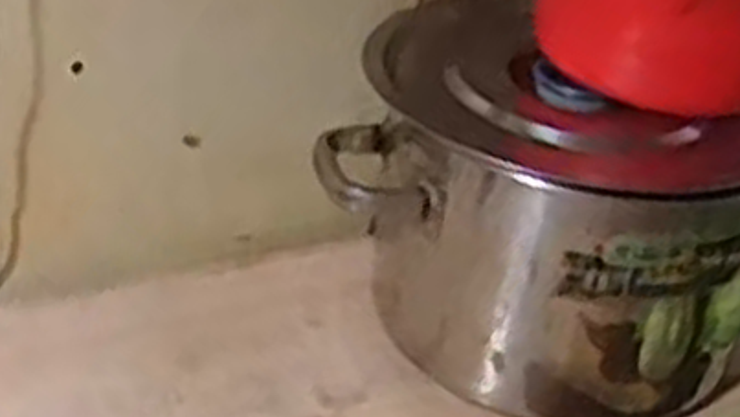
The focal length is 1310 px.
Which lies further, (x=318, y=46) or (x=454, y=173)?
(x=318, y=46)

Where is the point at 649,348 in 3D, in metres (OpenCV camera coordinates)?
(0.203, 0.103, 0.992)

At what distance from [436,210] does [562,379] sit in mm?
184

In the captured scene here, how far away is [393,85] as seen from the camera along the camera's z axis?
921 mm

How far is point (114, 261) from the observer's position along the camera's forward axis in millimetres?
1063

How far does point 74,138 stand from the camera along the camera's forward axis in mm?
994

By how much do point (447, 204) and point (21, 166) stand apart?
32.8 centimetres

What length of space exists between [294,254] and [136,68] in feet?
0.746

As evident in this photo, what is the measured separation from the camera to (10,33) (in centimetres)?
90.8

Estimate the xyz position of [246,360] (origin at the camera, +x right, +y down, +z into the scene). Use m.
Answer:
(-0.094, 0.117, 0.996)

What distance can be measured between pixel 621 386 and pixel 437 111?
0.898ft

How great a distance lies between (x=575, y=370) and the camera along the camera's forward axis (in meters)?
1.016

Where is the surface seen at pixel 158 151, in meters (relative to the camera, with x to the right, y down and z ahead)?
(-0.169, -0.046, 1.039)

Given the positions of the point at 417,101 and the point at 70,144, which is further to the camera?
the point at 70,144

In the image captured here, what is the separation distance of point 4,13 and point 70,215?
194 millimetres

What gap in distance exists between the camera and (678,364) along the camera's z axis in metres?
1.025

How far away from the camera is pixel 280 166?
1098 millimetres

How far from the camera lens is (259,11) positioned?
100.7 centimetres

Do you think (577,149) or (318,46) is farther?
(318,46)

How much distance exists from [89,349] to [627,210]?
15.37 inches

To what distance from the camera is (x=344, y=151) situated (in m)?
0.991
